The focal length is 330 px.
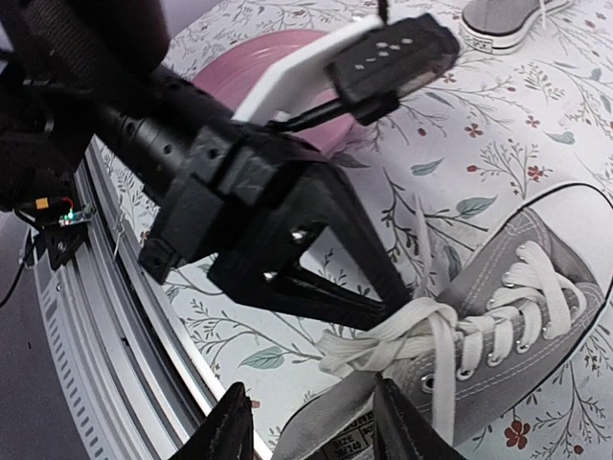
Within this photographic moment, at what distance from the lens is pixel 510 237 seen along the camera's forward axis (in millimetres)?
149

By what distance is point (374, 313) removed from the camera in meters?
0.134

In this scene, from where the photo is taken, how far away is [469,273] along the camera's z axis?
154 mm

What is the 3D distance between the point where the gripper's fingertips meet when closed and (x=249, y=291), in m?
0.052

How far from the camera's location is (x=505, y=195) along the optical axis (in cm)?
19.8

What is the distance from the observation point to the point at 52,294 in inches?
11.66

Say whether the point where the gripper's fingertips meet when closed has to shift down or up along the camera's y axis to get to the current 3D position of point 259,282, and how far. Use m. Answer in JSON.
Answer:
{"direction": "up", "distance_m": 0.031}

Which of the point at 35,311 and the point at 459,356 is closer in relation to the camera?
the point at 459,356

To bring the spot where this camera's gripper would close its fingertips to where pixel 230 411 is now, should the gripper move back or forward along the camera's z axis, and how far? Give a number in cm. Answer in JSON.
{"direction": "back", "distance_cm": 1.9}

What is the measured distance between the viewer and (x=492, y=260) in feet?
0.488

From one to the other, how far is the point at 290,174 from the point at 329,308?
5.9 cm

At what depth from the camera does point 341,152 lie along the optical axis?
252 mm

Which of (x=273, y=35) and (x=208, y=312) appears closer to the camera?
(x=208, y=312)

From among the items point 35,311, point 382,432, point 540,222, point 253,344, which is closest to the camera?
point 382,432

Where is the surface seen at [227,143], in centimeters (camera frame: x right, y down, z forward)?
(-2.4, -2.5, 9.3)

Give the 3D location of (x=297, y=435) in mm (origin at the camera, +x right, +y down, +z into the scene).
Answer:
(-5, 99, 135)

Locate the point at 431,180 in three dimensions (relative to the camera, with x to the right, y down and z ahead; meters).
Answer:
(0.088, -0.034, 0.220)

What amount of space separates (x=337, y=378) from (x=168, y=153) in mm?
157

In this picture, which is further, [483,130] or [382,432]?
[483,130]

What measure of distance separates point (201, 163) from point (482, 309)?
140mm

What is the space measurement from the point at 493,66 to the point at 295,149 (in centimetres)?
25.0

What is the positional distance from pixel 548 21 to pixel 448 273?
0.321 m

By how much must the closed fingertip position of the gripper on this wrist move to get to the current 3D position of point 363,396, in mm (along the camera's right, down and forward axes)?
(24, 25, 42)

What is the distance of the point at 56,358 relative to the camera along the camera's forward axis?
0.852ft

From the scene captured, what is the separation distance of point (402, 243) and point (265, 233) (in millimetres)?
117

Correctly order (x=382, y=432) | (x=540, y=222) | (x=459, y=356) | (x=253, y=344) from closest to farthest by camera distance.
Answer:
(x=382, y=432) → (x=459, y=356) → (x=540, y=222) → (x=253, y=344)

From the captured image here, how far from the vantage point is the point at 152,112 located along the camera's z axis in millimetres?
129
